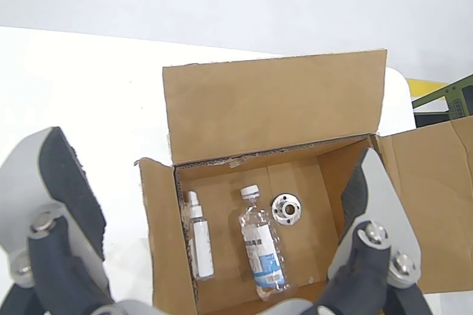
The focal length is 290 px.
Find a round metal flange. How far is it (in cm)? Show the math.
Pixel: (286, 208)
Endpoints: (286, 193), (286, 225)
Span in pixels = 225 − 193 = 32 px
Actual span ≈ 5.8 cm
Distance = focal length × actual span ÷ span in pixels = 290 × 5.8 ÷ 32 = 52.6 cm
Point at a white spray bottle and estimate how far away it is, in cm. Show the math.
Pixel: (199, 238)
Endpoints: (193, 191), (204, 279)
Span in pixels = √((204 − 193)² + (279 − 191)²) = 89 px
Actual span ≈ 13.9 cm
Distance = focal length × actual span ÷ span in pixels = 290 × 13.9 ÷ 89 = 45.3 cm
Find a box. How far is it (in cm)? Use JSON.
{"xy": [271, 104], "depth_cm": 35.9}
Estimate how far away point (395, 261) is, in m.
0.08
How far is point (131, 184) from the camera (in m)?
0.50
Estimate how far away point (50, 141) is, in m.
0.10
